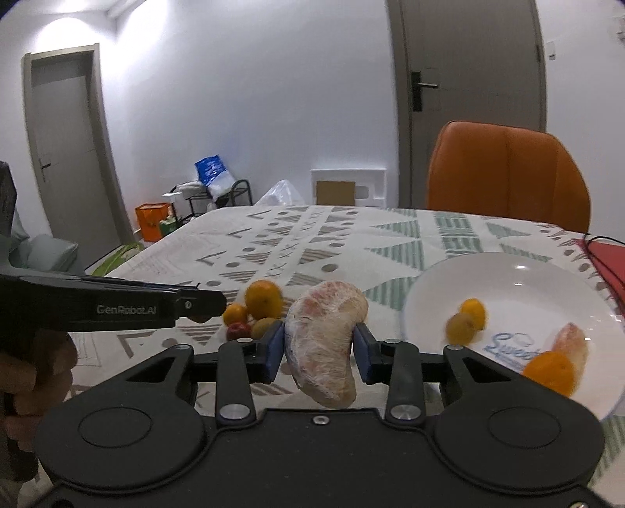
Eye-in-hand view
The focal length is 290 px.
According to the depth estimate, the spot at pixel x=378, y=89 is 1.41 metres from the camera.
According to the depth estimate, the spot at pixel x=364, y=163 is 1.65 metres from the camera.
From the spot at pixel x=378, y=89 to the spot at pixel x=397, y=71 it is 0.15 metres.
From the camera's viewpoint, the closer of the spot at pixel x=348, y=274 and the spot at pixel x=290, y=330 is the spot at pixel x=290, y=330.
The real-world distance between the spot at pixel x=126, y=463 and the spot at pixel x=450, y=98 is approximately 1.73 metres.
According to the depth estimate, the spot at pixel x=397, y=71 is 1.32 metres from the camera.
